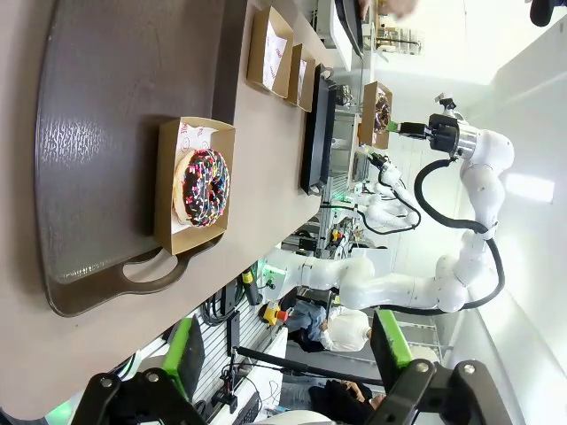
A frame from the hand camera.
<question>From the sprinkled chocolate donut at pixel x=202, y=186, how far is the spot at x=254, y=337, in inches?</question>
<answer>roughly 38.3 inches</answer>
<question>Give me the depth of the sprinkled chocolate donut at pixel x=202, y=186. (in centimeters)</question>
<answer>roughly 34.5 centimeters</answer>
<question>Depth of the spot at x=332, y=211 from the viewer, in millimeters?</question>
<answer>roughly 2688 millimeters</answer>
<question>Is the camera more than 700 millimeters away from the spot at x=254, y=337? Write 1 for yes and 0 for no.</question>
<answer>1</answer>
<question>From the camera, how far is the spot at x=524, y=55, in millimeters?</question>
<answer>roughly 2580 millimeters</answer>
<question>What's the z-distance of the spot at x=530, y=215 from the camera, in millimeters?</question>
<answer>roughly 2550 millimeters</answer>
